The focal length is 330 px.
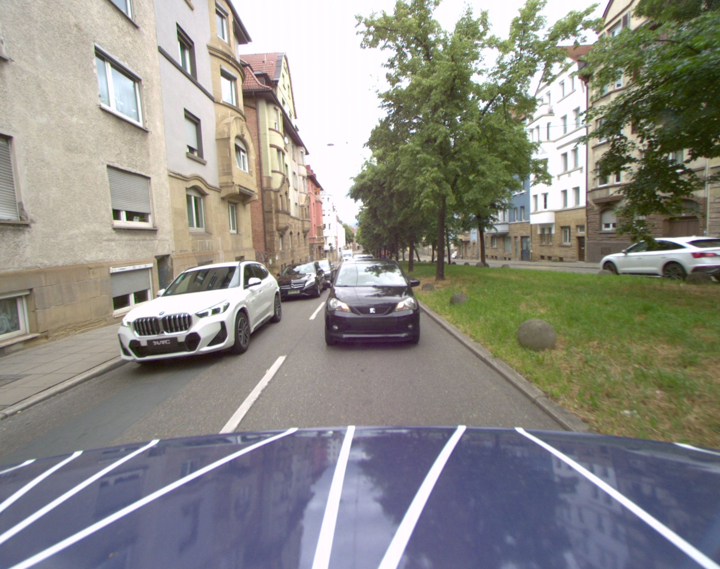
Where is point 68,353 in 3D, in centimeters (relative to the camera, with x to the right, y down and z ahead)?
(-587, 137, 653)

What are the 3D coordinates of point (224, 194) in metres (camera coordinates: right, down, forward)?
(-6.65, -4.39, 15.58)

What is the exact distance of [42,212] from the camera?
672cm

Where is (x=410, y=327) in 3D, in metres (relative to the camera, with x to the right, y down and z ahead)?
(0.81, 0.69, 5.45)

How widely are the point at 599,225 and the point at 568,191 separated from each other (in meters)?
4.87

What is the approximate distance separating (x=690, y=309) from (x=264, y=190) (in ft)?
79.5

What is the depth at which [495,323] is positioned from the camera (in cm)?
610

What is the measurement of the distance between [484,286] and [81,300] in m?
11.5

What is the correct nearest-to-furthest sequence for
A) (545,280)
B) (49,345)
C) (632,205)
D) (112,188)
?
(49,345) → (632,205) → (112,188) → (545,280)

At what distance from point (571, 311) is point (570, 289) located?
10.7ft

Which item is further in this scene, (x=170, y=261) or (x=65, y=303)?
(x=170, y=261)

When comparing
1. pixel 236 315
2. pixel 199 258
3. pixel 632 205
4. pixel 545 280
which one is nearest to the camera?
pixel 236 315

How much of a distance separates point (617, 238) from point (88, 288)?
13.3 metres

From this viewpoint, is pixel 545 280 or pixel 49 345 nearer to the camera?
pixel 49 345

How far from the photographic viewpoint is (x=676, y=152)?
7.79m

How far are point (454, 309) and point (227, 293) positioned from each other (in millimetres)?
5334

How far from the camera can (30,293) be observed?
6427mm

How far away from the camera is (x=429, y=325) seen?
7417 mm

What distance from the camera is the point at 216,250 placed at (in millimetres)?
15001

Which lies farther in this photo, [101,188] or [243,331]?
[101,188]

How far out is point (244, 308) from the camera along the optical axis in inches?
232

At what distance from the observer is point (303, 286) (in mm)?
12172

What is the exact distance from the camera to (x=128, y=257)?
9.26m
